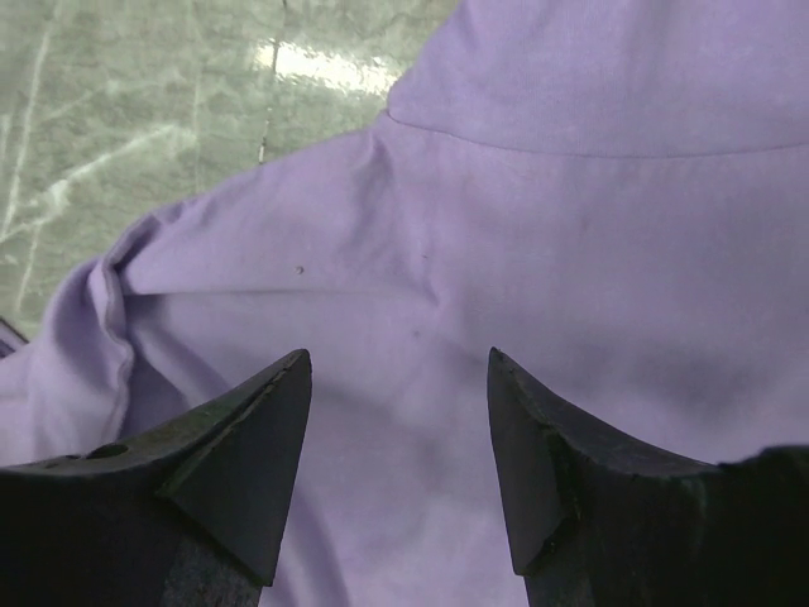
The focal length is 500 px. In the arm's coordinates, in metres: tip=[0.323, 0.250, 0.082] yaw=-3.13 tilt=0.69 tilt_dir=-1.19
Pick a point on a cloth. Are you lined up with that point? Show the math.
Cloth: at (574, 192)
Going straight down, the gripper lands at: (449, 309)
Error right in the image ≈ 0.048 m
Error up in the image ≈ 0.049 m
Image right, in the arm's axes = (cos(yaw), sin(yaw)) = (cos(-3.13), sin(-3.13)) = (-1.000, -0.012)
Image up, in the arm's axes = (-sin(yaw), cos(yaw)) = (0.012, -1.000)
Move = error right × image right + error up × image up = 0.048 × (-1.000, -0.012) + 0.049 × (0.012, -1.000) = (-0.047, -0.050) m
Goal = tip + move = (0.323, 0.250) + (-0.047, -0.050) = (0.276, 0.200) m
Distance to move = √((-0.047)² + (-0.050)²) = 0.069 m
Lined up (within 0.02 m)? 0.069 ≥ 0.02, so no
